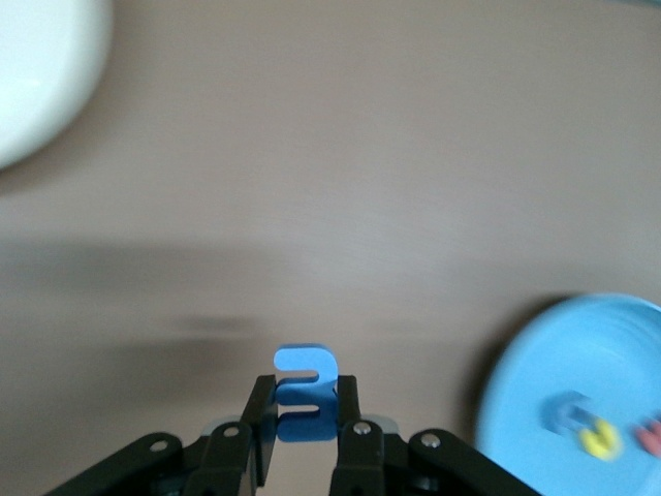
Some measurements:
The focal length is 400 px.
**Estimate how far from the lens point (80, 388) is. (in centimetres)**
Roughly 23.5 cm.

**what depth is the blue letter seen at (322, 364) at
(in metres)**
Roughly 0.142 m.

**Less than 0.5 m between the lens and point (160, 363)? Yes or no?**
Yes.

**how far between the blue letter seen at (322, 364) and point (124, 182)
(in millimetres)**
About 180 mm, straight-line.

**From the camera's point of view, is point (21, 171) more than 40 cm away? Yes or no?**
No.

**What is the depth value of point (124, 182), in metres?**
0.243 m or so.

